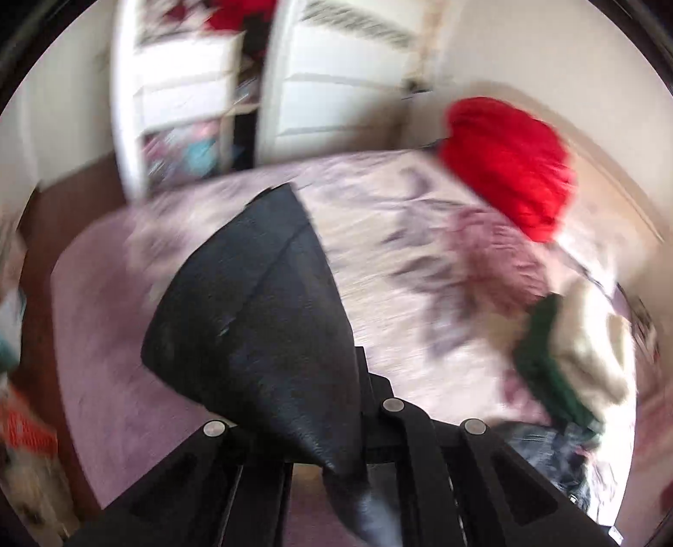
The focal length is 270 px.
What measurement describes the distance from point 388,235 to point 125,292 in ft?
1.860

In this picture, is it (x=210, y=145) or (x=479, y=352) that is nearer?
(x=479, y=352)

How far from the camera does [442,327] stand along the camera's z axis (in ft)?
1.510

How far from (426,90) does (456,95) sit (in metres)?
0.227

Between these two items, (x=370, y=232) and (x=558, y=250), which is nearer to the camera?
(x=370, y=232)

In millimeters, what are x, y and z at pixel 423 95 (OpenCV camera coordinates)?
(598, -1259, 1473)

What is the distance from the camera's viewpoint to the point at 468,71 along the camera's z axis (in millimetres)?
1167

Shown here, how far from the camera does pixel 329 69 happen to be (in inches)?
39.96

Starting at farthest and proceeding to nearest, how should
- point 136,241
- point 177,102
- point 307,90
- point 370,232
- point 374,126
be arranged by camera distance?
point 374,126 → point 307,90 → point 177,102 → point 370,232 → point 136,241

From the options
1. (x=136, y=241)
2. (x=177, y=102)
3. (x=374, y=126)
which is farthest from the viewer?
(x=374, y=126)

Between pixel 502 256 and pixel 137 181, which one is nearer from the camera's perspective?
pixel 502 256

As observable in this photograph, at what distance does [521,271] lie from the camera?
0.680 m

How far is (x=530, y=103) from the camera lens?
98.7 centimetres

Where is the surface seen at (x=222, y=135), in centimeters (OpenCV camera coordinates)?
(-55.6, -66.8, 106.2)

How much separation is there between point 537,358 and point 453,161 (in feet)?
2.646

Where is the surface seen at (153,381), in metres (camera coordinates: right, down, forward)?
(-0.252, 0.146, 0.276)

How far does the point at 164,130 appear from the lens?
2.699 ft

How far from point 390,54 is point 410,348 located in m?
1.598

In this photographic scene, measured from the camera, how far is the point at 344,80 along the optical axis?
3.632 ft

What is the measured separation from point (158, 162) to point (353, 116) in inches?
42.14

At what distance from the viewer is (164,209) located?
0.497 meters

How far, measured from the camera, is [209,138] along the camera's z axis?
103.4 cm

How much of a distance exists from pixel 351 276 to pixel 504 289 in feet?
1.394
